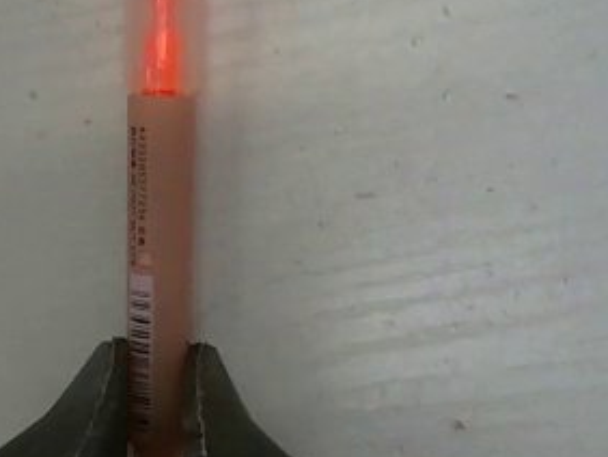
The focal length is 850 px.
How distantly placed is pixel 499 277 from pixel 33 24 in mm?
91

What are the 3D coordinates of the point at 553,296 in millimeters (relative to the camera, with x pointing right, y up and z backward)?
(43, -12, -153)

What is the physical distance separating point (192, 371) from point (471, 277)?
52 mm

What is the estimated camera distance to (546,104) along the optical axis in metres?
0.149

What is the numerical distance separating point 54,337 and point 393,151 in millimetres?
68

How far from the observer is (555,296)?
0.153m

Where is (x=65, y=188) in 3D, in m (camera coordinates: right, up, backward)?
(-0.042, 0.007, -0.144)

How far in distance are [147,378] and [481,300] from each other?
60 millimetres

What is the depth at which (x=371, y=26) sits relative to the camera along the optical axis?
0.145 metres

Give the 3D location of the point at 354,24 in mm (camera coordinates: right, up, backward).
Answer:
(8, 34, -145)

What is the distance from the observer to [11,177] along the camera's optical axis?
0.470 ft

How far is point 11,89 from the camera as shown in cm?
14.1

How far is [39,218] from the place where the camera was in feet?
0.474

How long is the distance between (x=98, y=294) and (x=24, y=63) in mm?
42

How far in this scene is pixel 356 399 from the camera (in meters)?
0.153

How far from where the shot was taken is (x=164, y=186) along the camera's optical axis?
13.7 centimetres

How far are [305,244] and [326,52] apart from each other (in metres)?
0.033

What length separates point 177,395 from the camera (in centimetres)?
14.3
